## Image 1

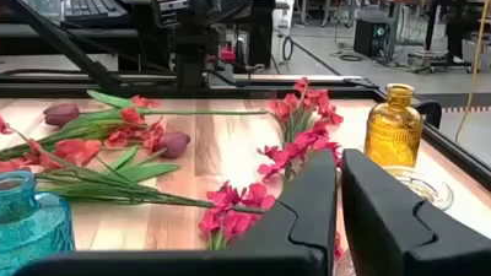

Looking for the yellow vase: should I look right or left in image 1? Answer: right
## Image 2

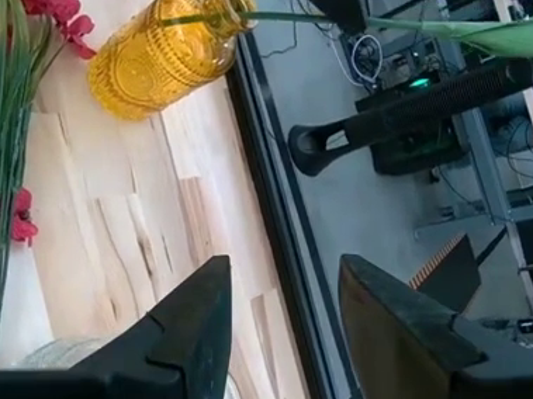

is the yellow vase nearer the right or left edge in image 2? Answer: left
